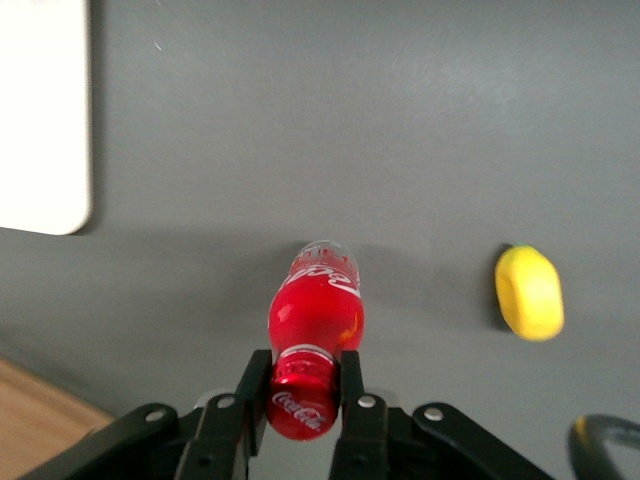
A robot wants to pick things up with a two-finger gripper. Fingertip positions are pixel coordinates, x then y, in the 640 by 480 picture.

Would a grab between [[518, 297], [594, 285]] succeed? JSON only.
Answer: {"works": false, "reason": "finger_hits_object"}

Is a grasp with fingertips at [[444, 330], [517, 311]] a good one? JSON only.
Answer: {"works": false, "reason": "finger_hits_object"}

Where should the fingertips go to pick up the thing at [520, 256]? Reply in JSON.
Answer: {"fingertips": [[506, 333], [542, 243]]}

